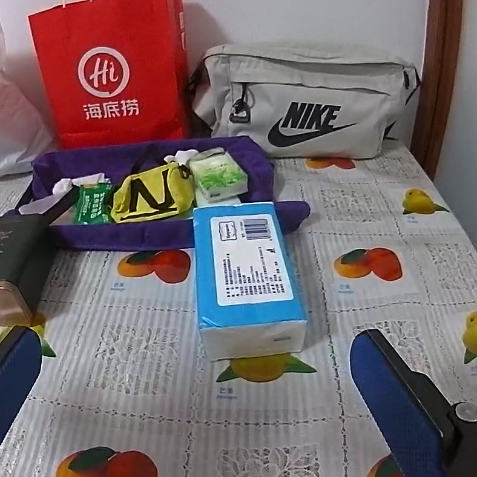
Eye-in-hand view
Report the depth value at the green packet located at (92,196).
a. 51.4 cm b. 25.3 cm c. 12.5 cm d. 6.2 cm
a.
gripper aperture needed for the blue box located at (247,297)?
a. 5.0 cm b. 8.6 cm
b.
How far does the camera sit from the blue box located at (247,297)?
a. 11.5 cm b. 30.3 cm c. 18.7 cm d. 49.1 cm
b.
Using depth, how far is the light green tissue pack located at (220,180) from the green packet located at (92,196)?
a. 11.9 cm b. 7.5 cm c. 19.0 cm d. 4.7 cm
c.
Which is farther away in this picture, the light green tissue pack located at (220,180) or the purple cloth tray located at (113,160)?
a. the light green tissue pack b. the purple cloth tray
b.
